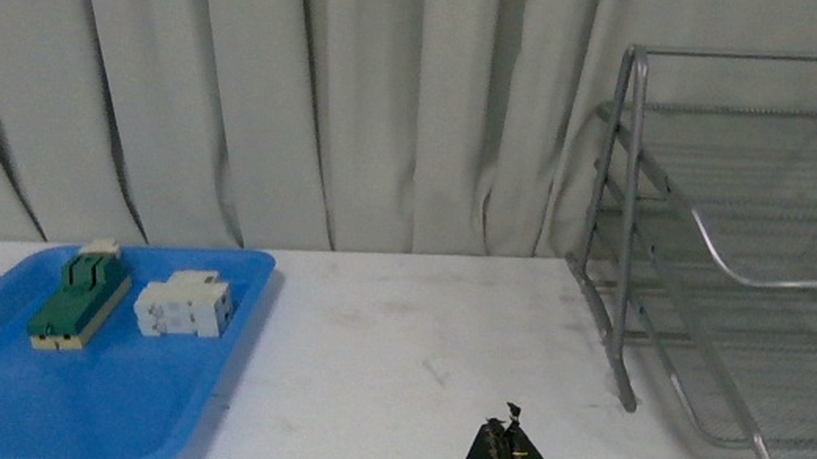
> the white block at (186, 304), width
Something like 80 mm.
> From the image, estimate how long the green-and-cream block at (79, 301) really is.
I'd put the green-and-cream block at (79, 301) at 116 mm.
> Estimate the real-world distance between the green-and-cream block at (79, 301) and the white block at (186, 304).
Roughly 102 mm in a straight line.
